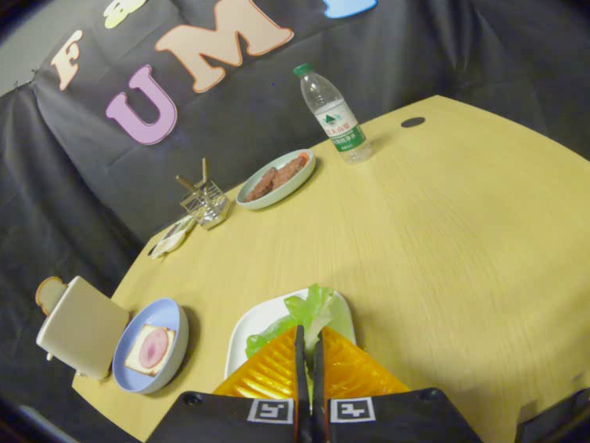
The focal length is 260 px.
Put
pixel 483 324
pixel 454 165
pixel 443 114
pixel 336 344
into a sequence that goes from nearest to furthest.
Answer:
pixel 336 344
pixel 483 324
pixel 454 165
pixel 443 114

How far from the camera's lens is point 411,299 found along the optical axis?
0.202 m

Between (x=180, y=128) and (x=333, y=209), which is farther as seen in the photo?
(x=180, y=128)

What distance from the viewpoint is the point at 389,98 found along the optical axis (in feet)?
2.164

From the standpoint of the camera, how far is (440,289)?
0.193 metres

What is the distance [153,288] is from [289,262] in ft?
1.336

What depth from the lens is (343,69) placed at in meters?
0.641

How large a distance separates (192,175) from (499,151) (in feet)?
3.101

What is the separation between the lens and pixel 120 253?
0.984 meters

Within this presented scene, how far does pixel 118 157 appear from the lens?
86.3 cm

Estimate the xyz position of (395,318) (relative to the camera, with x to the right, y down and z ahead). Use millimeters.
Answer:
(86, 96, 195)

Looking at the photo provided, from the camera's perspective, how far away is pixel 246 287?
1.162 ft

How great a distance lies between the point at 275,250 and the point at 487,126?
460 mm

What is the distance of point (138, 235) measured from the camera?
108.1cm

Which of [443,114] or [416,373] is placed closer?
[416,373]

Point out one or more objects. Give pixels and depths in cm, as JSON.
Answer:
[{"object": "table", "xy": [471, 236], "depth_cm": 21.5}]

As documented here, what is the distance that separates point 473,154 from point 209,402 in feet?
1.420

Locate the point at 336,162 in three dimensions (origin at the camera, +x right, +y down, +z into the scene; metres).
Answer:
(0.089, -0.146, 0.540)
